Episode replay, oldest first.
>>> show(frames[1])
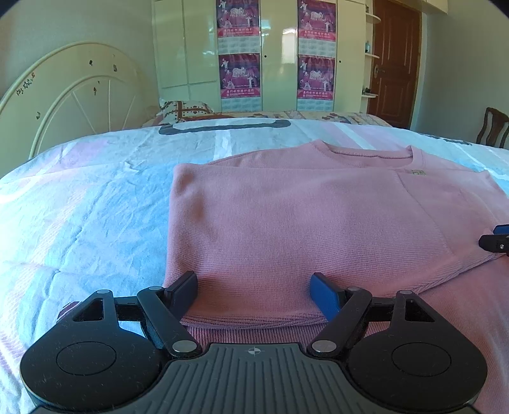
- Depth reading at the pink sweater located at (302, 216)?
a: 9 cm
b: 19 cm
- b
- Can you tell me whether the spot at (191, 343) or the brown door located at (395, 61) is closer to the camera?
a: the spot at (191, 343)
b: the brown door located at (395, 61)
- a
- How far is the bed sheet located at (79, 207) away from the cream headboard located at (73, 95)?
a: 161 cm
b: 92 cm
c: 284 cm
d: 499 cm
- b
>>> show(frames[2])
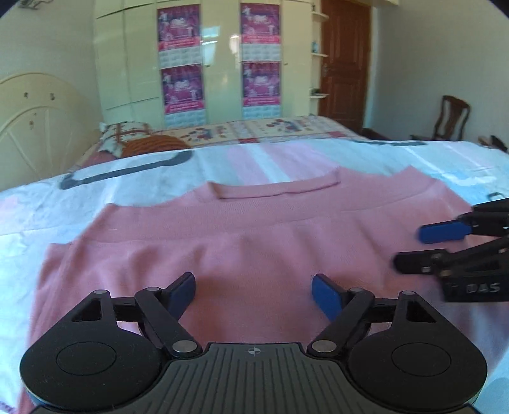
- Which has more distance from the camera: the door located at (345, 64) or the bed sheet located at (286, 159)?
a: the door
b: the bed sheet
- a
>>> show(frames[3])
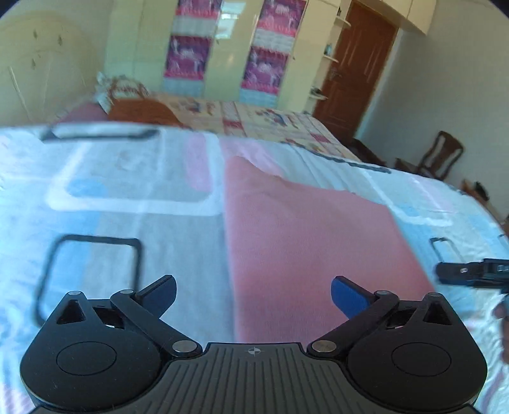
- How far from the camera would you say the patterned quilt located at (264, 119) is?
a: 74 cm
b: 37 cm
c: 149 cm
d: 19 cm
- c
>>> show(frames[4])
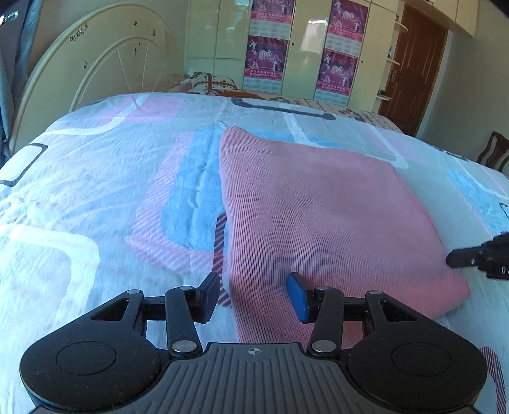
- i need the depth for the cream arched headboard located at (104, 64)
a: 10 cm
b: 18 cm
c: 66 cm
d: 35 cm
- c
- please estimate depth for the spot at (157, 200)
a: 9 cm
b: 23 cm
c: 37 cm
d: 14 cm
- b
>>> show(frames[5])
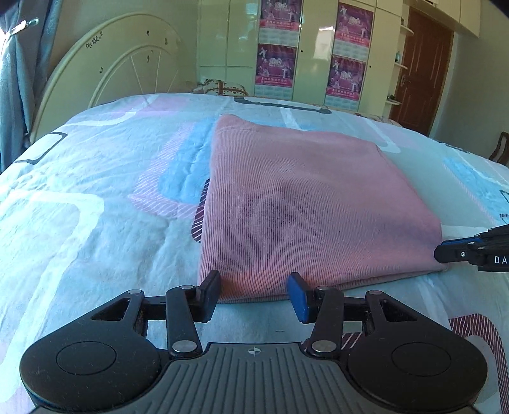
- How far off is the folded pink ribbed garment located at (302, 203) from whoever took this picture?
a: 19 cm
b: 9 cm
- a
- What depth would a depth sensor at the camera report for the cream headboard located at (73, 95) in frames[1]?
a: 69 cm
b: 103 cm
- a
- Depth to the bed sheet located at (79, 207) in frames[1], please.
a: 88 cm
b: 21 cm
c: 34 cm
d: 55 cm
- b
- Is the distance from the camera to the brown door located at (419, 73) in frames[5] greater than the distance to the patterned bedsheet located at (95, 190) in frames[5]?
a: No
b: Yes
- b
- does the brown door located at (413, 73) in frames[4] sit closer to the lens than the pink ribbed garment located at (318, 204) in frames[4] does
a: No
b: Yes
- a
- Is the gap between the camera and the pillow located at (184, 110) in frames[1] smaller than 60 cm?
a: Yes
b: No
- b
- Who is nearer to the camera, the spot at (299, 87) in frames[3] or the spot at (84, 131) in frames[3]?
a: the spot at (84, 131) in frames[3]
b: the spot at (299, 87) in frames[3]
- a
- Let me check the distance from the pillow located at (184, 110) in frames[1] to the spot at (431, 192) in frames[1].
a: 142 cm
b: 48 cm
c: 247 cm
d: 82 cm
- a
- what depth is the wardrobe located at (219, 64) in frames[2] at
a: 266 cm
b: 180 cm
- b
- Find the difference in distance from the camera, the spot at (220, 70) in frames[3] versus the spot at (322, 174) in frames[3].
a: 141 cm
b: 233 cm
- a
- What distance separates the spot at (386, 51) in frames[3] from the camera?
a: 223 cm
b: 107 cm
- a
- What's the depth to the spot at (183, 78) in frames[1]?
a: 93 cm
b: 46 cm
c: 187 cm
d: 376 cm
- c
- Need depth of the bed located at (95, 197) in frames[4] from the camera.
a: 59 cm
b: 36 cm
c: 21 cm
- c
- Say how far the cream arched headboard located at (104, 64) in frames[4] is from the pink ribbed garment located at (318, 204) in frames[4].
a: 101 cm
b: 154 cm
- a
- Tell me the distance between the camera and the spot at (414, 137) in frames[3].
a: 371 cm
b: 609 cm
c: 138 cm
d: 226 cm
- d
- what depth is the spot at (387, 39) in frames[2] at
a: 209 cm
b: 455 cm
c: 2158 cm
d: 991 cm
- a
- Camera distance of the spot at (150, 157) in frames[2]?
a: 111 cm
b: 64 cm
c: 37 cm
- c
